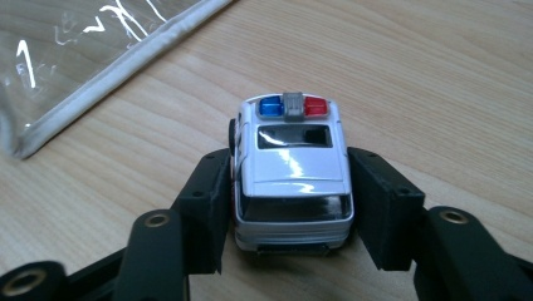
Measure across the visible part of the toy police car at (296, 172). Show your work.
Real size ≈ 3.5 cm
Edge pixels: (231, 176), (349, 169)
Size in pixels = √((349 - 231)² + (176 - 169)²) = 118 px
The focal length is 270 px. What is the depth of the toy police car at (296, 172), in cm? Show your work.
Distance = focal length · real size / size in pixels = 270 · 3.5 / 118 = 8.0 cm
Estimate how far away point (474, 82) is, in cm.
14.5
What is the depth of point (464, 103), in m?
0.137
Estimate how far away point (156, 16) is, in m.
0.173
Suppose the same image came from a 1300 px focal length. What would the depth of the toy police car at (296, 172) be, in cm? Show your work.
Distance = focal length · real size / size in pixels = 1300 · 3.5 / 118 = 38.6 cm
